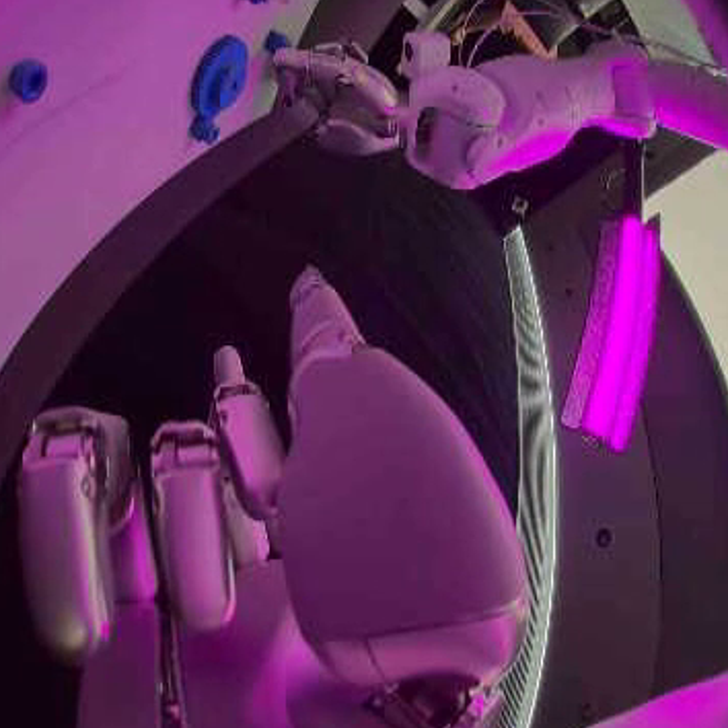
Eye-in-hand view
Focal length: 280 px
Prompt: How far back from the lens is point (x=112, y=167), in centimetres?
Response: 12.3cm

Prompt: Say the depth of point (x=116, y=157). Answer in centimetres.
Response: 12.1cm

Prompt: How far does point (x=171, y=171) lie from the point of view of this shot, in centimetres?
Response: 19.8cm

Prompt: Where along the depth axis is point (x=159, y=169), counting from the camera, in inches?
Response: 7.0in

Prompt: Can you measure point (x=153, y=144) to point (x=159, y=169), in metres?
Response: 0.029m

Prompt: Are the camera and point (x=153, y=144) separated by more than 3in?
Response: Yes

